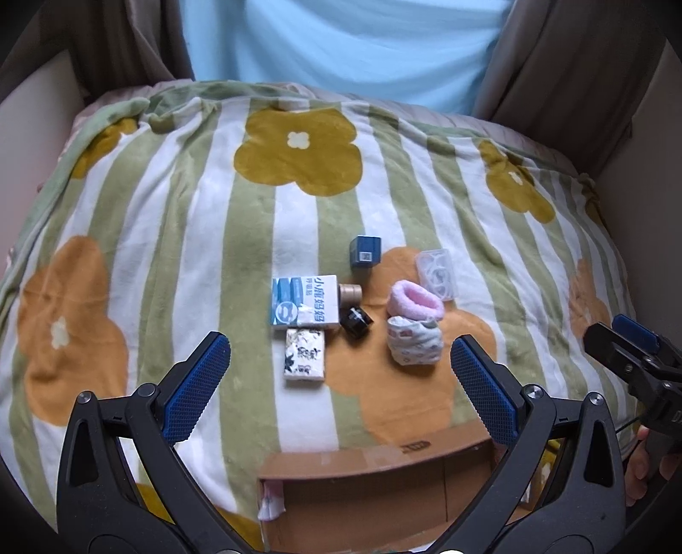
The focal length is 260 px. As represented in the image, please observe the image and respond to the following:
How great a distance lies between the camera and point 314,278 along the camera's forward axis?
34.2 centimetres

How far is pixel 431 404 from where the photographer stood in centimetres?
29.7

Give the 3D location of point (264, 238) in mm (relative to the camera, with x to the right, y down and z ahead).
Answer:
(-111, -31, 365)

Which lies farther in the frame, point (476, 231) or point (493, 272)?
point (476, 231)

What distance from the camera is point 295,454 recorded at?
23.4 centimetres

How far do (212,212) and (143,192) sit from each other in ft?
0.411

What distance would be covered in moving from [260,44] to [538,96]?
0.978m

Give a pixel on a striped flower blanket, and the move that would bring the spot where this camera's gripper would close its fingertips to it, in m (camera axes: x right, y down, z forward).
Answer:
(170, 221), offset (-0.255, -0.093, 0.199)

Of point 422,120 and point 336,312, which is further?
point 422,120

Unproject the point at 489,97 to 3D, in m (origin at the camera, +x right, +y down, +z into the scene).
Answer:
(0.532, -0.587, 0.699)

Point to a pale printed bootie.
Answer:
(414, 341)

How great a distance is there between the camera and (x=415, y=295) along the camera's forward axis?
337mm

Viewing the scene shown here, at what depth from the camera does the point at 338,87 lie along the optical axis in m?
0.811

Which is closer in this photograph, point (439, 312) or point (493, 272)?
point (439, 312)

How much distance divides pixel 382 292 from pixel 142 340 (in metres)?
0.354

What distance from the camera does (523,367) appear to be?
0.323 m

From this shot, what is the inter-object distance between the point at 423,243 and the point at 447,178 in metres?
0.220

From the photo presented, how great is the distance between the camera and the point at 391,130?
1.845ft

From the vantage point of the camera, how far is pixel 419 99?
0.851 metres
